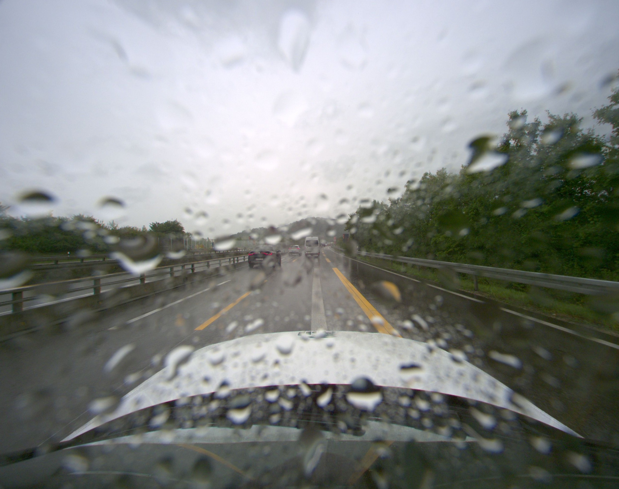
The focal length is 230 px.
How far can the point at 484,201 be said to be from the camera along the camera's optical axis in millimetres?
11602

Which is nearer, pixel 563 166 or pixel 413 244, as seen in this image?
pixel 563 166

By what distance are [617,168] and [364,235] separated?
34.5m

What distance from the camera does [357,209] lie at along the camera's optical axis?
4621 cm

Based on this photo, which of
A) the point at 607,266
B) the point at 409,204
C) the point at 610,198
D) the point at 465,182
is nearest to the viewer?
the point at 607,266

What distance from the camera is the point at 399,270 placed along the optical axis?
43.4ft

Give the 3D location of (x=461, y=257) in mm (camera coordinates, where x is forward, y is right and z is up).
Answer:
(13724, 8751, -871)

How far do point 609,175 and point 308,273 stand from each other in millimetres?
24383

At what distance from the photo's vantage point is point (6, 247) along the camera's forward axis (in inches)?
1113

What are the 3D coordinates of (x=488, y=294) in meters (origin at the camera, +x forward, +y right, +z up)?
(6.97, 5.26, -1.51)

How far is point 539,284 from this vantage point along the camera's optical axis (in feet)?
17.8

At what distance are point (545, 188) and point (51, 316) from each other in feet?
51.3

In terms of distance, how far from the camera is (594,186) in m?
7.21

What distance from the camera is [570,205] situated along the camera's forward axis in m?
9.49

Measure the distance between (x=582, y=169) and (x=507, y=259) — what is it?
451 centimetres

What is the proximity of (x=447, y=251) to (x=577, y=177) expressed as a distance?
24.9 ft

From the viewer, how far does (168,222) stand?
62.0 meters

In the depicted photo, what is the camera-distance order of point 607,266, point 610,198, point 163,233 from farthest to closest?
point 163,233 → point 610,198 → point 607,266

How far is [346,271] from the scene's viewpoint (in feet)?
224

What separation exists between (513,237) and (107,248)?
55875 mm

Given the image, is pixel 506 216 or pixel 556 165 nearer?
pixel 556 165

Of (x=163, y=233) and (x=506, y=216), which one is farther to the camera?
(x=163, y=233)

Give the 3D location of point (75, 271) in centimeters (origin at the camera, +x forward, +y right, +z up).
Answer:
(1274, -1310, -152)
